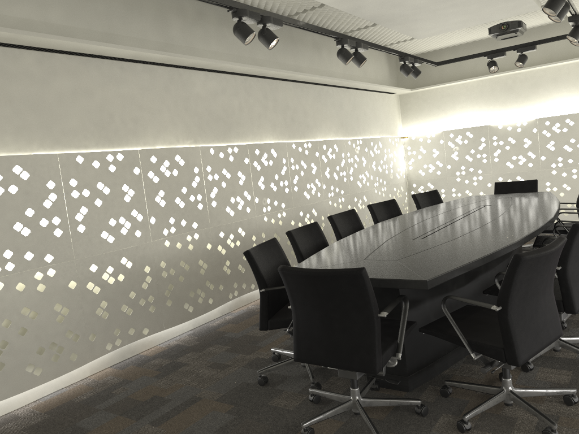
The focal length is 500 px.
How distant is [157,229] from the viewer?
3.61 metres

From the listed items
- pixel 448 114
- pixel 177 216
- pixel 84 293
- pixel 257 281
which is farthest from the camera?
pixel 448 114

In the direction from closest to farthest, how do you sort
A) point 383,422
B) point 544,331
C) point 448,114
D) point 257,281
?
point 544,331 → point 383,422 → point 257,281 → point 448,114

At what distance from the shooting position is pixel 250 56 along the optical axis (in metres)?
4.62

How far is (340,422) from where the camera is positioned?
2.27m

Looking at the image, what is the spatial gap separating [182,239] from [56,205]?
1040 millimetres

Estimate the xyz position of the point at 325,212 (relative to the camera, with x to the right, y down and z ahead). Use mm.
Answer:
(393, -46, 5490)

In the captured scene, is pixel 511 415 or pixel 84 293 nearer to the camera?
pixel 511 415

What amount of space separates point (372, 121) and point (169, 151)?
12.0 feet

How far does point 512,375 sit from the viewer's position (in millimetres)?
2541

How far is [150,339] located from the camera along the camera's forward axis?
3.59m

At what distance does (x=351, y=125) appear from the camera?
6.19 m

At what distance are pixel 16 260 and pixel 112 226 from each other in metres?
0.63

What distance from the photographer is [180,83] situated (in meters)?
3.90

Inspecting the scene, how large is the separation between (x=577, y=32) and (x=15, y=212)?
4154 millimetres

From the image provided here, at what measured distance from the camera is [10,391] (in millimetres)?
2726

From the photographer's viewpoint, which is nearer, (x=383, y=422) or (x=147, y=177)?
(x=383, y=422)

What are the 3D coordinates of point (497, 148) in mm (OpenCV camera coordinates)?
(2746, -908, 6626)

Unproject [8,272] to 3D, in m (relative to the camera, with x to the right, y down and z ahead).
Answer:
(-1.55, 0.31, 2.77)

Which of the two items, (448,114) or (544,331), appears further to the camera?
(448,114)

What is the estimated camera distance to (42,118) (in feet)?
9.84

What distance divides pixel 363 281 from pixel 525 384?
44.3 inches

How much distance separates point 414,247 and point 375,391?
80 centimetres
